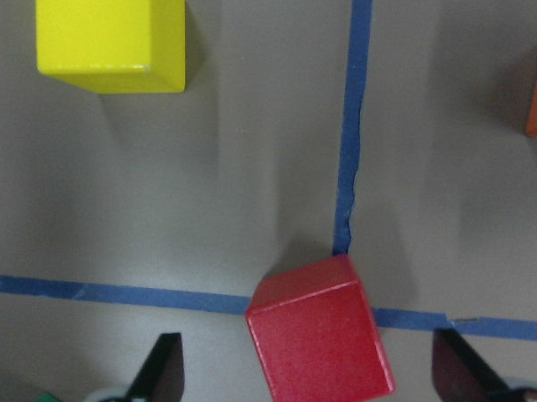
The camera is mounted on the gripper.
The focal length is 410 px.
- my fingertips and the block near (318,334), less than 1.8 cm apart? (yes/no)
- yes
